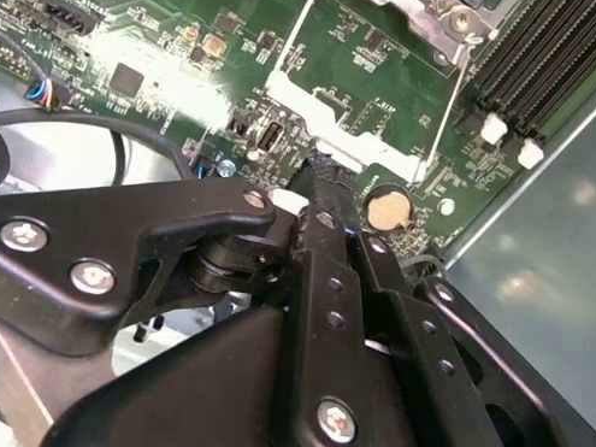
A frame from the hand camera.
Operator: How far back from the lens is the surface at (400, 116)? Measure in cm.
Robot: 19.6 cm
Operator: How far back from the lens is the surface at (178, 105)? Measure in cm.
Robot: 19.0 cm
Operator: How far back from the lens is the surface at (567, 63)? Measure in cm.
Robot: 18.5 cm
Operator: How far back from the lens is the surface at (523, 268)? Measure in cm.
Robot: 18.9 cm
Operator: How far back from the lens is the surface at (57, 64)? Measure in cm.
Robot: 18.0 cm
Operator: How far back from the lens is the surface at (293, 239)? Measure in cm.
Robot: 11.5 cm
